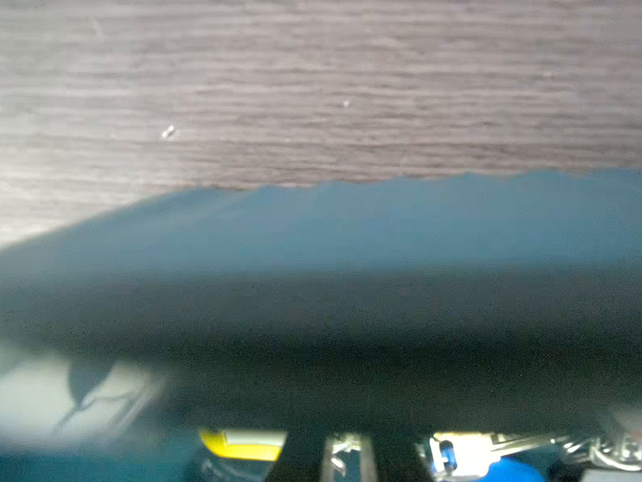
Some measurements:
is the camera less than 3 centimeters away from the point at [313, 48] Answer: no
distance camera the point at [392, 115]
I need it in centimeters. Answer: It's about 6.4 centimeters away.
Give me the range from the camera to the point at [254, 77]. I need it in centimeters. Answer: Approximately 6.4 centimeters.
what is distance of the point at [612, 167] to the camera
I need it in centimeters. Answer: It's about 6.3 centimeters away.
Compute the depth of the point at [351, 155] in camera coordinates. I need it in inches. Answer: Around 2.7 inches.
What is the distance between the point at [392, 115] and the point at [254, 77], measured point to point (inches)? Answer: I'd say 1.3 inches.
